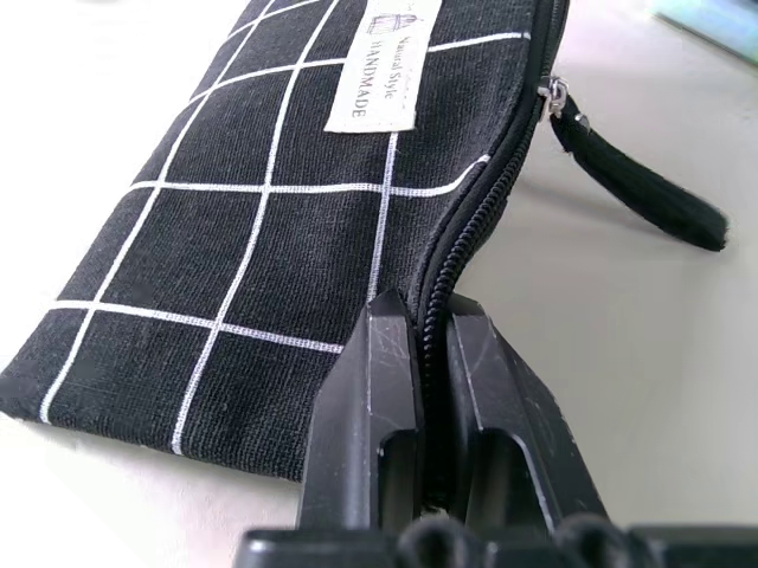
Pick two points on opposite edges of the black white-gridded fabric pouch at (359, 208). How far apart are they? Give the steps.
True size ~ 15.9 cm
Opposite edges: (39, 421), (556, 78)
Apparent size = sqrt((556 - 39)**2 + (421 - 78)**2) = 620 px
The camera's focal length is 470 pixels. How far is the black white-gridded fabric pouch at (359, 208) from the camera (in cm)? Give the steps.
Depth = focal length * true size / apparent size = 470 * 15.9 / 620 = 12.1 cm
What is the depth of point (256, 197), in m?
0.135
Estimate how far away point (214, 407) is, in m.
0.106
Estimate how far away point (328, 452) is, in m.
0.059
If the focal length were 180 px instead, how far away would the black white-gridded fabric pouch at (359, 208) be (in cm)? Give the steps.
Depth = focal length * true size / apparent size = 180 * 15.9 / 620 = 4.6 cm
